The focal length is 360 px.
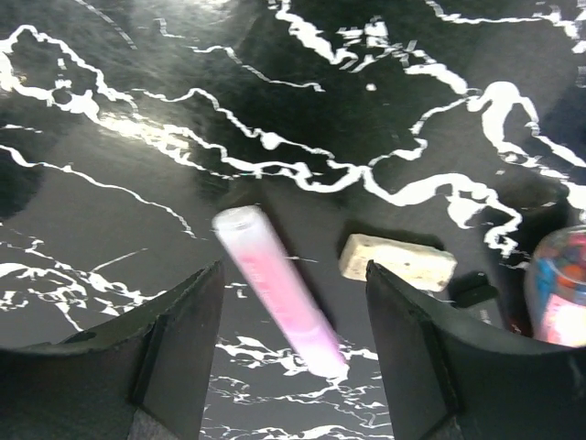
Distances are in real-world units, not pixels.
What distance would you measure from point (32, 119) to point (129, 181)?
0.039 metres

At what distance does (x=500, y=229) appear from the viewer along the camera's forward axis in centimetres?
18.1

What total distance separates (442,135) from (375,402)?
20.8cm

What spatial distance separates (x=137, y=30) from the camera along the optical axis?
118mm

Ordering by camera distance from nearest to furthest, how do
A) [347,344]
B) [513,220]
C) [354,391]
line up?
[513,220]
[347,344]
[354,391]

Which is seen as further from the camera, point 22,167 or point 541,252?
point 541,252

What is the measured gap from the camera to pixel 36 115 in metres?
0.130

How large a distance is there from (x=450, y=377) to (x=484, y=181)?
0.403 ft

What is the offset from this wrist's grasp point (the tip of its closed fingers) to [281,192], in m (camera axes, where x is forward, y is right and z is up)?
(0.008, -0.005, 0.033)

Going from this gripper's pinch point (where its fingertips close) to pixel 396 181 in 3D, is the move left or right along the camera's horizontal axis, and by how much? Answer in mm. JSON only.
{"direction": "right", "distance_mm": 46}

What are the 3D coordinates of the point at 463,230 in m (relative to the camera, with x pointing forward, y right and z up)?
(0.179, 0.084, -0.003)

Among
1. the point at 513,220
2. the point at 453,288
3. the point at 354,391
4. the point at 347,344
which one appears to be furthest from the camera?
the point at 354,391

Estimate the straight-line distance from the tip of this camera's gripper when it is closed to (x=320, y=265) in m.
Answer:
0.037

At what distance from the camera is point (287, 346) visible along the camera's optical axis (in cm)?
21.9

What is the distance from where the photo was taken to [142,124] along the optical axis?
5.33 inches

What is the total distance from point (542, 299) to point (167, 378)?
0.170 m

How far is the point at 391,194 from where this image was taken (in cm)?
16.3

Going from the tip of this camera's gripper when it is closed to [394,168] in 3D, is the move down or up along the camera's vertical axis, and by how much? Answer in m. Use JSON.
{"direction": "up", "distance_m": 0.043}

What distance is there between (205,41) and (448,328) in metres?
0.115

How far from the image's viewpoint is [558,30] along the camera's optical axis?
12.9 centimetres

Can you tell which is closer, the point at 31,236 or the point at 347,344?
the point at 31,236

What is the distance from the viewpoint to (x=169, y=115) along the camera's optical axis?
13.4 centimetres

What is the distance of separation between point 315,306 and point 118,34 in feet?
0.489

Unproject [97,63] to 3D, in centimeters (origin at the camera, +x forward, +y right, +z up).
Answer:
(12.2, -6.9, 5.5)

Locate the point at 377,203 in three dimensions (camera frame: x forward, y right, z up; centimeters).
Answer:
(16.5, 3.7, 0.9)

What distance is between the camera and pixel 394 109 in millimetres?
141

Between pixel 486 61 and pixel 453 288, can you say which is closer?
pixel 486 61
